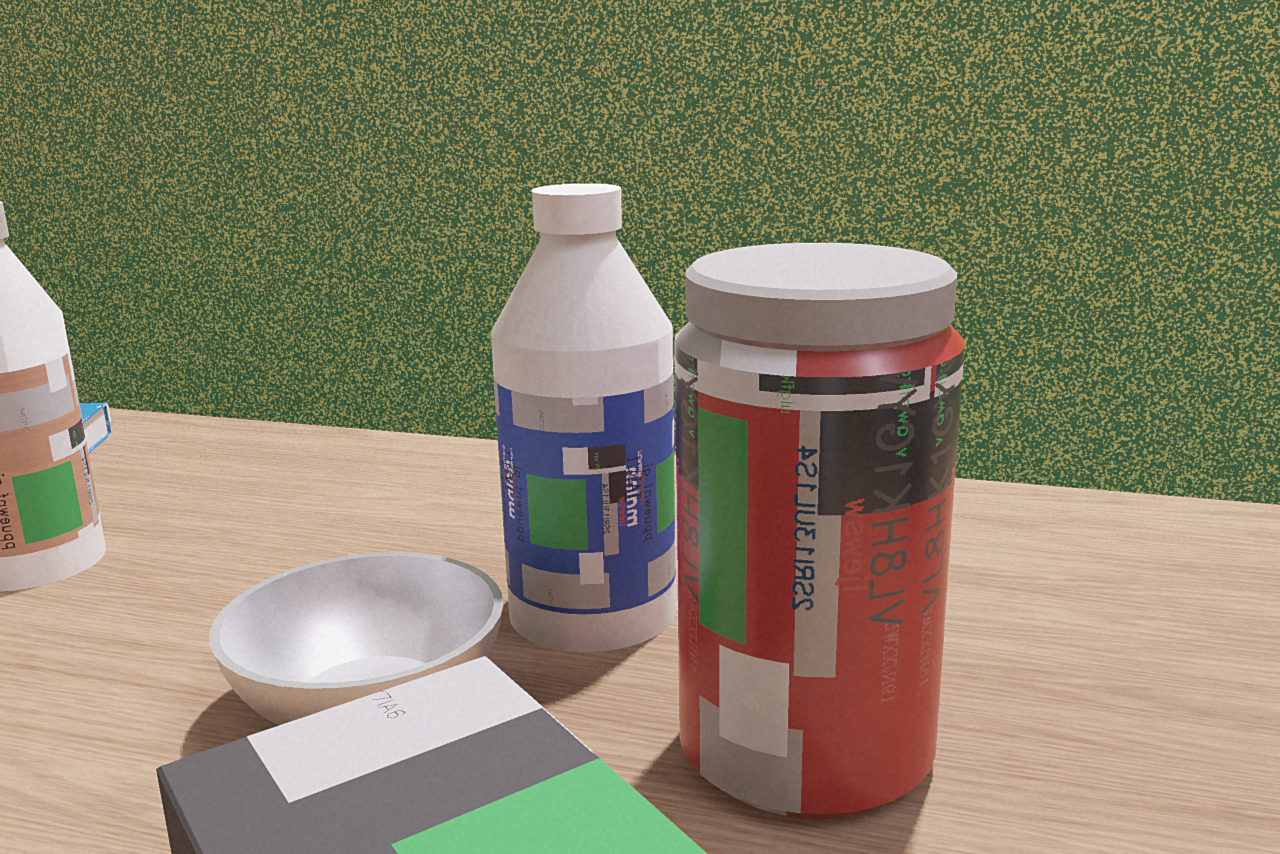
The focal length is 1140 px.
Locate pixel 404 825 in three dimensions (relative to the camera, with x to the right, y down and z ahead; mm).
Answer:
(-40, 68, 194)

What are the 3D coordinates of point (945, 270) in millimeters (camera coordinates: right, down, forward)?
(77, -40, 289)

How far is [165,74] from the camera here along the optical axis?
880 mm

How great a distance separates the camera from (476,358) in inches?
34.55

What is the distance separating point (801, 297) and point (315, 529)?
0.32 metres

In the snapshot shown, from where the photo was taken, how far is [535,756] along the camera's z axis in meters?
0.21

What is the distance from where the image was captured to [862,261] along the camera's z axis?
0.994 feet

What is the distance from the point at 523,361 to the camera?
38.0cm

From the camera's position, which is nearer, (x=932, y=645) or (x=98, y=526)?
(x=932, y=645)

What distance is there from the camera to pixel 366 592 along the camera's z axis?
40.8 centimetres

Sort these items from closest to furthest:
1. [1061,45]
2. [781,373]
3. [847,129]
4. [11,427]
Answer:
[781,373]
[11,427]
[1061,45]
[847,129]

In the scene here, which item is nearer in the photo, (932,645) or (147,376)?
(932,645)

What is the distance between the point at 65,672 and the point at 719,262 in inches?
10.86

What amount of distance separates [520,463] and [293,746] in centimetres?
18.5

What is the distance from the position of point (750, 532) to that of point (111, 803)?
203mm

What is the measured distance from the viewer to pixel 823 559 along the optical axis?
28.6 cm

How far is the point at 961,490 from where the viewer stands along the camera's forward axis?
545mm

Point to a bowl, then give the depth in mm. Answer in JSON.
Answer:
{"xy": [352, 629], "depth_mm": 404}
